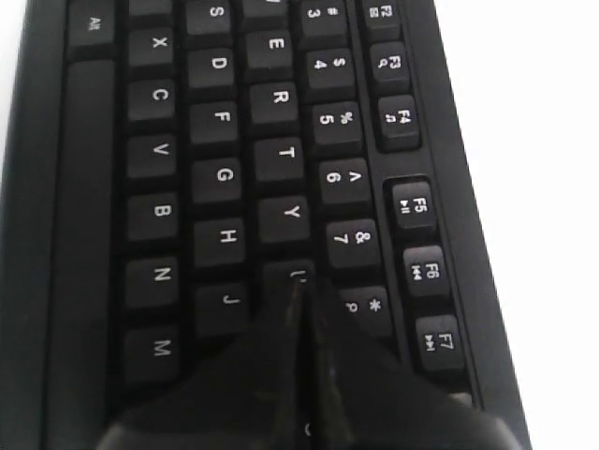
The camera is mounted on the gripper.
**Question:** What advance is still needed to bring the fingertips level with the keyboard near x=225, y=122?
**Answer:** 4.3 centimetres

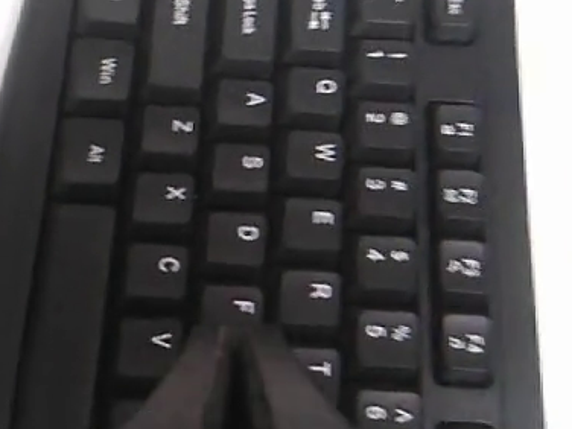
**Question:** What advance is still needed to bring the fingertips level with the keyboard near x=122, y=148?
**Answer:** 8.6 centimetres

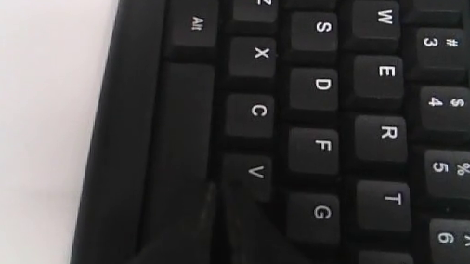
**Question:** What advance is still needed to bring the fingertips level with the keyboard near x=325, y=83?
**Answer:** 3.3 centimetres

